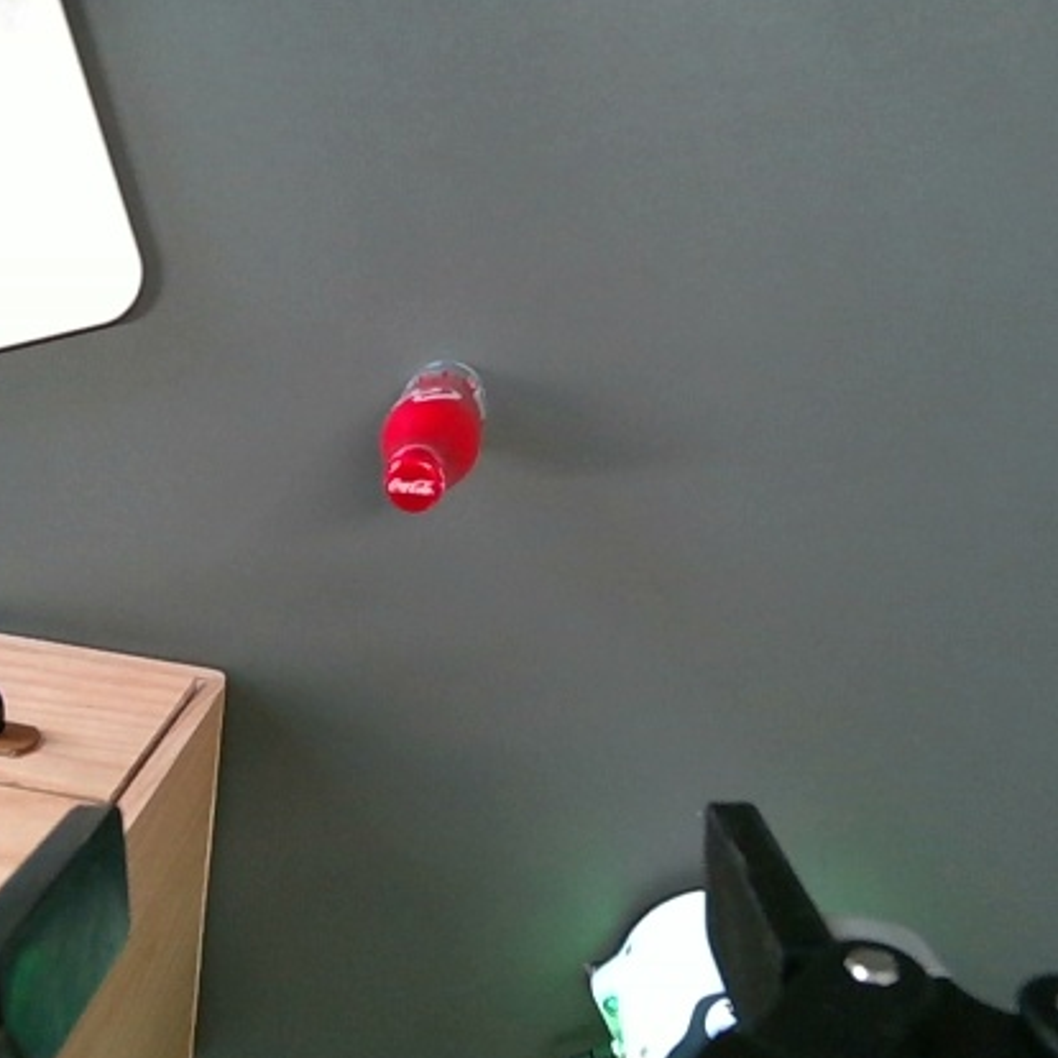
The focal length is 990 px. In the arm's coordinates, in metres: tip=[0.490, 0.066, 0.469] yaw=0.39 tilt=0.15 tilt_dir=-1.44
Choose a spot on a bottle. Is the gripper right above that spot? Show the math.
Bottle: pixel (435, 420)
Spot straight below the gripper: (482, 364)
Error right in the image ≈ -0.022 m
Error up in the image ≈ -0.011 m
Image right, in the arm's axes = (cos(yaw), sin(yaw)) = (cos(0.39), sin(0.39)) = (0.925, 0.380)
Image up, in the arm's axes = (-sin(yaw), cos(yaw)) = (-0.380, 0.925)
Move = error right * image right + error up * image up = -0.022 * (0.925, 0.380) + (-0.011) * (-0.380, 0.925) = (-0.016, -0.019) m
Target = tip + move = (0.490, 0.066) + (-0.016, -0.019) = (0.474, 0.047) m
Distance to move = sqrt((-0.016)^2 + (-0.019)^2) = 0.025 m
Lined up (within 0.02 m)? 0.025 >= 0.02, so no
